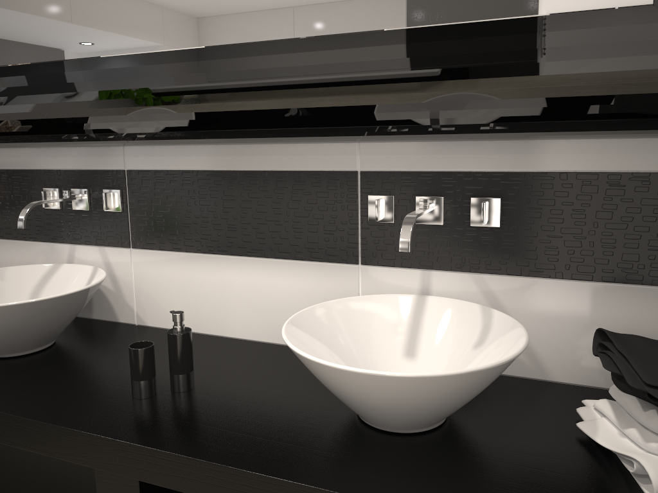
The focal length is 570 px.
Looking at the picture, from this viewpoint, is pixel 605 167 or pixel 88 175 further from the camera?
pixel 88 175

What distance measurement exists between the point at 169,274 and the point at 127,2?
877 mm

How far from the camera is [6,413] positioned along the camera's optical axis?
139 cm

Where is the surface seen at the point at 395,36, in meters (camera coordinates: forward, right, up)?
(1.29, 0.15, 0.43)

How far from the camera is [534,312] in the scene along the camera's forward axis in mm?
1510

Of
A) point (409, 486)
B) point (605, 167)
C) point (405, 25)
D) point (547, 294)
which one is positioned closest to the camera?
point (409, 486)

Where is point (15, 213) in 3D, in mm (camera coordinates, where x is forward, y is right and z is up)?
(2213, -1219, 56)

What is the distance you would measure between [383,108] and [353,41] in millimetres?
170

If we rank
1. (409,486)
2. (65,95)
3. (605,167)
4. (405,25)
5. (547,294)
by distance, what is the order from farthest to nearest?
(65,95), (547,294), (605,167), (405,25), (409,486)

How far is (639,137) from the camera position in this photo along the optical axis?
1.32m

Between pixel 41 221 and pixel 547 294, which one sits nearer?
pixel 547 294

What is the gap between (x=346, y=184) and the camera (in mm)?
1663

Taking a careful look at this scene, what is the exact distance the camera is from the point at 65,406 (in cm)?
142

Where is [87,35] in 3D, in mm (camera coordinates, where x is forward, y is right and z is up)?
(1622, -687, 548)

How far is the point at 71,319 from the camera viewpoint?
182cm

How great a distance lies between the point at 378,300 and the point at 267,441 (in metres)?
0.51

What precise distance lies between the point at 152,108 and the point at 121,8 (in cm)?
28

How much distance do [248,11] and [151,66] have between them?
1.10 ft

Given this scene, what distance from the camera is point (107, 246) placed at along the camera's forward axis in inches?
81.1

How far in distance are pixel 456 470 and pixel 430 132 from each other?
773 mm

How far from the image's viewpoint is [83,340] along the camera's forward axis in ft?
6.23

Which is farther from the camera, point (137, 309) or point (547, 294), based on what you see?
point (137, 309)

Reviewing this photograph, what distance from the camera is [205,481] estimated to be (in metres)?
1.17
